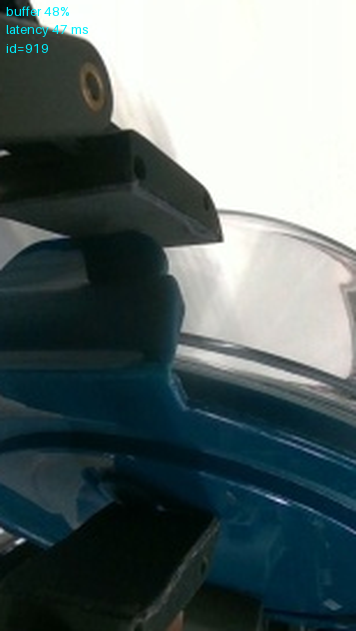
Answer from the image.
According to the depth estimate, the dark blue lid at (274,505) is 9.5 cm from the camera.
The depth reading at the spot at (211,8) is 34.2 cm.
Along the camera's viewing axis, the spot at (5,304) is 9.1 cm out.
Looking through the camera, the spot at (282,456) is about 8.3 cm away.
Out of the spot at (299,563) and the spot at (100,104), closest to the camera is the spot at (100,104).
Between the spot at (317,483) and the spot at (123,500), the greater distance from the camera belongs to the spot at (123,500).
